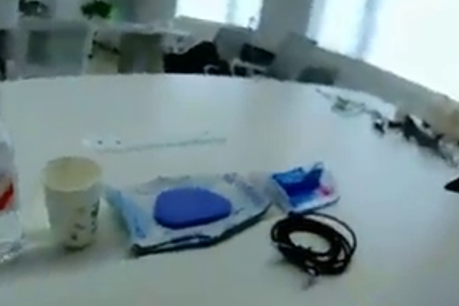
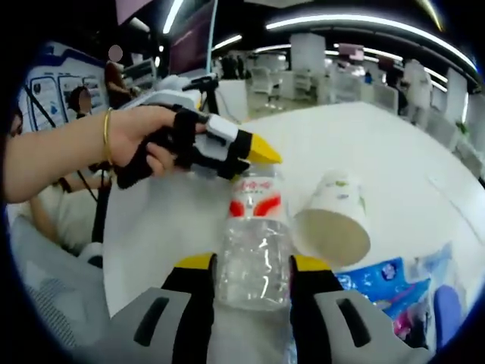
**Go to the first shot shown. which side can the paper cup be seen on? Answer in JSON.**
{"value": "left"}

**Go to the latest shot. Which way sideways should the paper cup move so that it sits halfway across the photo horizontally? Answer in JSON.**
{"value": "left"}

